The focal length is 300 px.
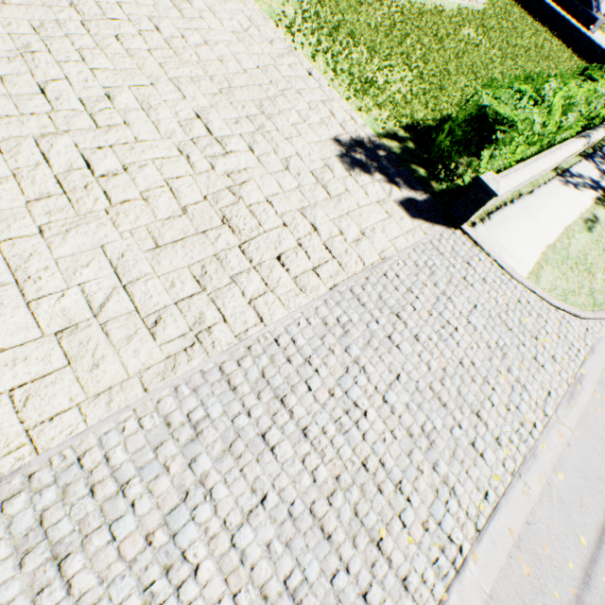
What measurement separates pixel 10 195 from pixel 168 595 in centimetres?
432

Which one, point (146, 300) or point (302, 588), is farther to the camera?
point (146, 300)

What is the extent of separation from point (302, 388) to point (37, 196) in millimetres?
3807

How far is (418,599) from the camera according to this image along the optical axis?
2.91m

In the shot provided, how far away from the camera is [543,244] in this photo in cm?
648

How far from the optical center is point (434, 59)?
9.47m

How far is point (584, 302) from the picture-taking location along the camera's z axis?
5.98 m

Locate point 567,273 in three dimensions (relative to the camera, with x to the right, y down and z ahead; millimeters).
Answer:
(5492, -597, 6266)

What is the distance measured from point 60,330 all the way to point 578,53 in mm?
26487

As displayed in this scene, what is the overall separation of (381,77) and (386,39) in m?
2.31

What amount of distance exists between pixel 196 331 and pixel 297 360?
1.22 meters

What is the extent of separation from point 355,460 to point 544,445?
297cm

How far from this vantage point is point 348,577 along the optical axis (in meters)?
2.79

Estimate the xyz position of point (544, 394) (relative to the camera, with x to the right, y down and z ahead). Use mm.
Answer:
(3713, 1412, 4633)

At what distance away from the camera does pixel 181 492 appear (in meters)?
2.71

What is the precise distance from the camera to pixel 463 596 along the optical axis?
306cm

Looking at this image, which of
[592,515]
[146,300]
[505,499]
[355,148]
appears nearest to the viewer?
[146,300]

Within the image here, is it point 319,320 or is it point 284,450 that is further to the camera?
point 319,320

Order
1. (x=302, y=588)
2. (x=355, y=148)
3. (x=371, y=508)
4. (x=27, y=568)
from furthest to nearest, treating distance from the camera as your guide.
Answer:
(x=355, y=148) → (x=371, y=508) → (x=302, y=588) → (x=27, y=568)

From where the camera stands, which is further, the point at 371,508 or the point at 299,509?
the point at 371,508

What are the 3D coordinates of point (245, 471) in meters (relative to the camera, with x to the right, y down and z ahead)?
(-0.55, 1.63, 2.93)

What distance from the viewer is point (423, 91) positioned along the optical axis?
26.3 ft

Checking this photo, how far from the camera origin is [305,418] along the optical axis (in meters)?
3.33
